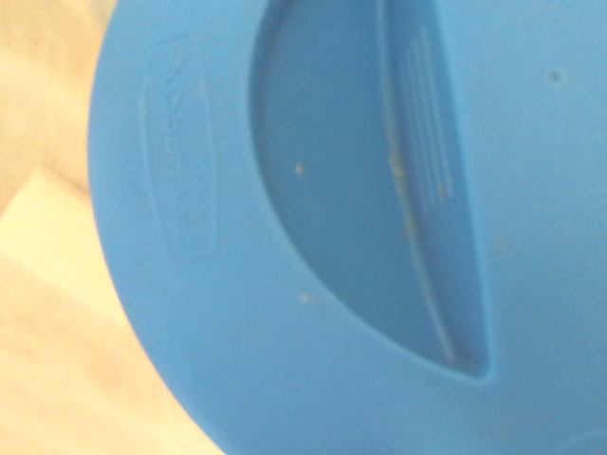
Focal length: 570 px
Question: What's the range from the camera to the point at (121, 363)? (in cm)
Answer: 37.5 cm

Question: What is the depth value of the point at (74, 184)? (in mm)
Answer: 355 mm

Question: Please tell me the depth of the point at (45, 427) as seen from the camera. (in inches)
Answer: 14.6 in

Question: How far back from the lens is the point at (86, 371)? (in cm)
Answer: 37.1 cm

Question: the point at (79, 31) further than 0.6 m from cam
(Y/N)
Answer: N

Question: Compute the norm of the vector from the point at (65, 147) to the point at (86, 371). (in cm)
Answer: 14.2 cm

